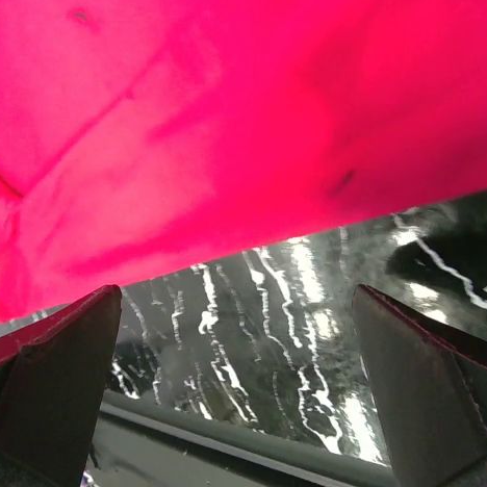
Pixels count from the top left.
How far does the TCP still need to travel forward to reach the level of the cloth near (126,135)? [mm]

Estimated 110 mm.

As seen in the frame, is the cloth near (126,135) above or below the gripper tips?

The cloth near (126,135) appears above the gripper tips in the frame.

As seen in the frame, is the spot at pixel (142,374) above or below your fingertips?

In the frame, the spot at pixel (142,374) is below the fingertips.

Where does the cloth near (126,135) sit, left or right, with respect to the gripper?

I'd say left.

